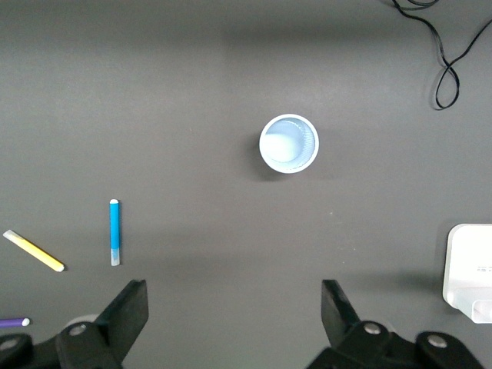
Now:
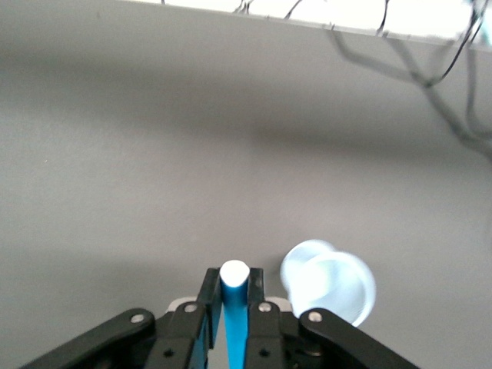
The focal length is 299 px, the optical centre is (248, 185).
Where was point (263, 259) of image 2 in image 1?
[245, 136]
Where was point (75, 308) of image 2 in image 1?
[117, 192]
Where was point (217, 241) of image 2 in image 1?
[208, 128]
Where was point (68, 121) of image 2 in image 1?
[77, 52]
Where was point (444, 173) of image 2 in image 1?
[387, 44]
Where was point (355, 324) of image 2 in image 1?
[309, 162]
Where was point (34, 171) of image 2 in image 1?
[62, 97]
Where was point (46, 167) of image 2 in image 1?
[70, 91]
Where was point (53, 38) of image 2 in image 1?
out of view
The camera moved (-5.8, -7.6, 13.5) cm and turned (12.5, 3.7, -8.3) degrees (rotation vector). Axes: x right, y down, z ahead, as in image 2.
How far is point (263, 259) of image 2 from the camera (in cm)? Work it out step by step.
Match in image 1: (245, 136)
Lens distortion: small
With the camera's turn undone = (245, 136) rotated by (-12.5, -3.7, 8.3) degrees = (228, 200)
Shift in y = 200 - 259 = -59 px
Pixels from centre = 200 - 185 = 15 px
Depth = (focal length × move down - pixels from centre × move ahead) / shift = (299 × (-7.6) - 15 × 13.5) / (-59) = (-2272.4 - 202.5) / (-59) = -2474.9 / (-59) = 41.9 cm
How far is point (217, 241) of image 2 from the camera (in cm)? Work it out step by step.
Match in image 1: (208, 128)
Lens distortion: small
With the camera's turn undone = (208, 128) rotated by (-12.5, -3.7, 8.3) degrees = (193, 187)
Shift in y = 187 - 241 = -54 px
Pixels from centre = 187 - 185 = 2 px
Depth = (focal length × move down - pixels from centre × move ahead) / shift = (299 × (-7.6) - 2 × 13.5) / (-54) = (-2272.4 - 27) / (-54) = -2299.4 / (-54) = 42.6 cm
